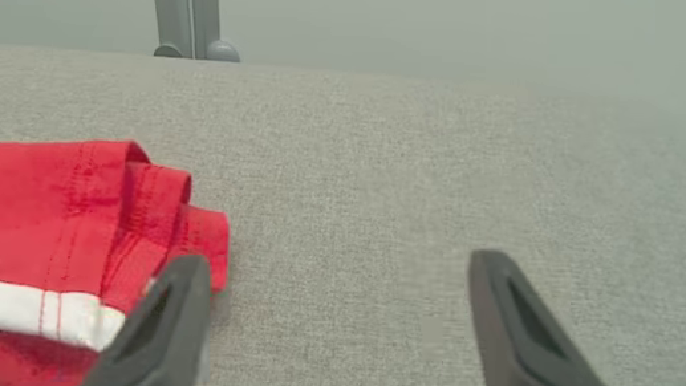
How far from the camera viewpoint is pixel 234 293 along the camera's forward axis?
265 millimetres

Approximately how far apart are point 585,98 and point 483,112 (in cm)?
8.6

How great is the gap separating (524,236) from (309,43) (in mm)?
479

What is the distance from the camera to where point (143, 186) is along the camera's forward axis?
252 mm

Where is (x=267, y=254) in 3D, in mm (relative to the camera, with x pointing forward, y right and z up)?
(288, -34, -27)

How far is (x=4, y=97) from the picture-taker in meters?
0.372

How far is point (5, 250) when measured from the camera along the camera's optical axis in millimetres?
211

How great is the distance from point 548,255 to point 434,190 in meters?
0.066

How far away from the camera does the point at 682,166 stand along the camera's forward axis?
15.76 inches

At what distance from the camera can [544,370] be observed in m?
0.083

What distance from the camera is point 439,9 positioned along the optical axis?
716mm

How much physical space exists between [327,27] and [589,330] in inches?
20.90

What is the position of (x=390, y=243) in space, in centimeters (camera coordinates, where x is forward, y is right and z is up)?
(30.5, 2.2, -2.4)

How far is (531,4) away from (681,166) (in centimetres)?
36.0

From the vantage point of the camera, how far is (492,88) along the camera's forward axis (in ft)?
1.514

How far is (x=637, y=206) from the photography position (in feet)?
1.180

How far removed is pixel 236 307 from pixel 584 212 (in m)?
0.193

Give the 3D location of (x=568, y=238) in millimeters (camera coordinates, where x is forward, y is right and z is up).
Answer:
(326, 111, -23)
